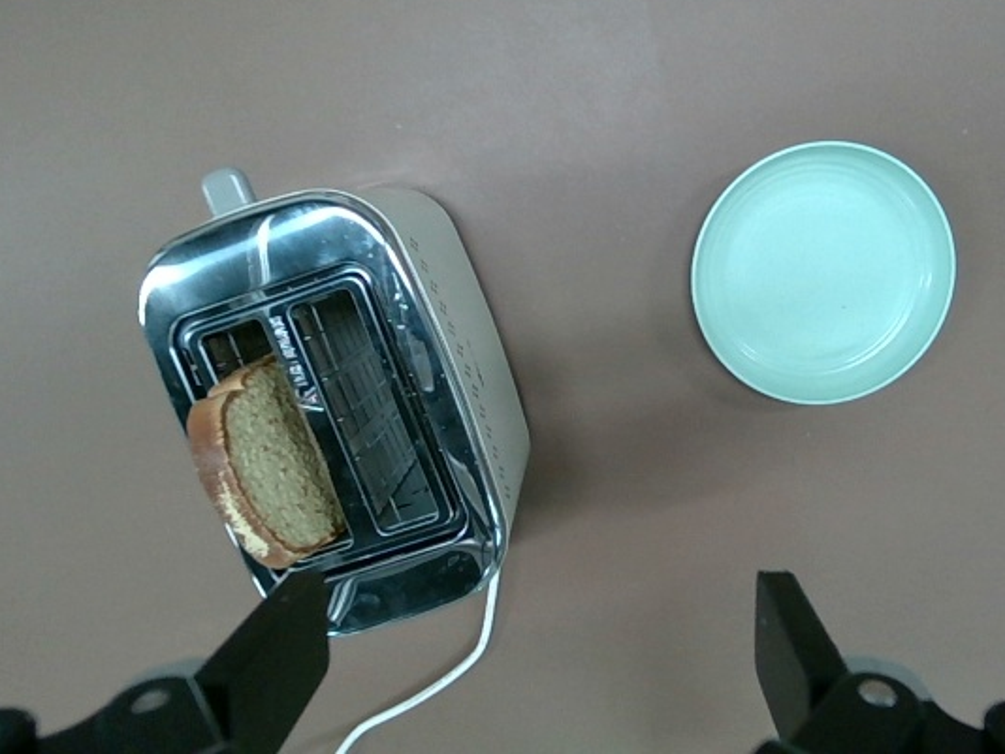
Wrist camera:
Query: To reach the toaster from the image centre, should the gripper move towards or away from the image's left edge?
Result: Towards
Query: In a selfie-style mirrored version of this photo, is the plate at [823, 260] on the left side?
Result: Yes
